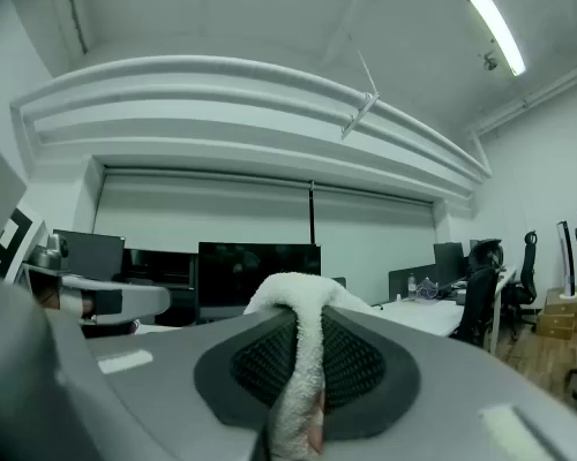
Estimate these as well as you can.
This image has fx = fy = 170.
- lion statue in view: No.
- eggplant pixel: Not in frame.
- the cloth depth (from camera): 9.8cm.
